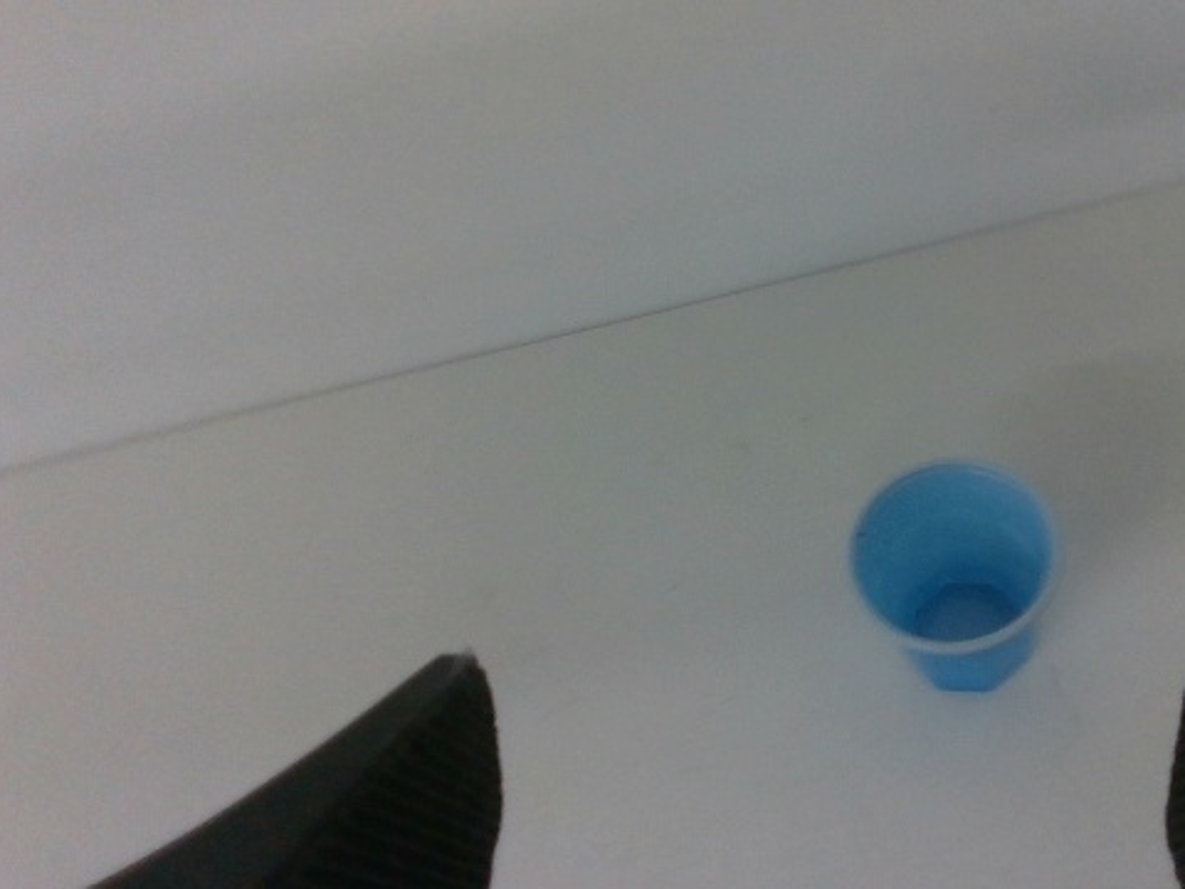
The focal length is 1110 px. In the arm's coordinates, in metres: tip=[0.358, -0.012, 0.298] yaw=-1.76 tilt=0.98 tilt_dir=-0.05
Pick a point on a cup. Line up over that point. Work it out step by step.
Cup: pixel (956, 579)
Where the gripper would land: below the image
Offset right in the image ≈ 0.008 m
Offset up in the image ≈ 0.172 m
Image right, in the arm's axes = (cos(yaw), sin(yaw)) = (cos(-1.76), sin(-1.76)) = (-0.188, -0.982)
Image up, in the arm's axes = (-sin(yaw), cos(yaw)) = (0.982, -0.188)
Move = offset right × image right + offset up × image up = 0.008 × (-0.188, -0.982) + 0.172 × (0.982, -0.188) = (0.167, -0.040) m
Goal = tip + move = (0.358, -0.012) + (0.167, -0.040) = (0.525, -0.052) m
Distance to move = √(0.167² + (-0.040)²) = 0.172 m
Lined up to begin with (within 0.02 m)? 0.172 ≥ 0.02, so no
